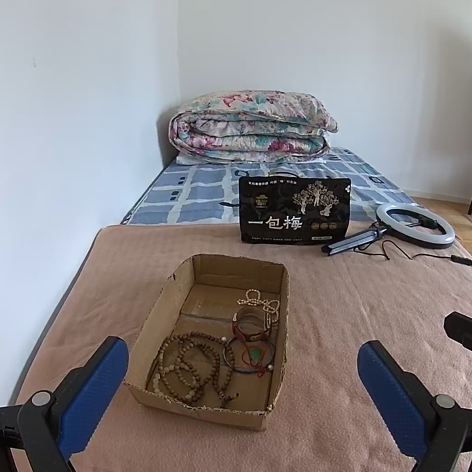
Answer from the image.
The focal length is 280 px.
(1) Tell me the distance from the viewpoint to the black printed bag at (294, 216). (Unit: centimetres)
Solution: 56.8 centimetres.
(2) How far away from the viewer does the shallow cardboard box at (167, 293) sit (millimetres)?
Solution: 403 millimetres.
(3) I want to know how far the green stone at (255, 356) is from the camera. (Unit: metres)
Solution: 0.364 metres.
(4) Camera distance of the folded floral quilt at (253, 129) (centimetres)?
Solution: 110.7 centimetres.
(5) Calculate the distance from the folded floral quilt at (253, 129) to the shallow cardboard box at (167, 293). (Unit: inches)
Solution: 37.5 inches.
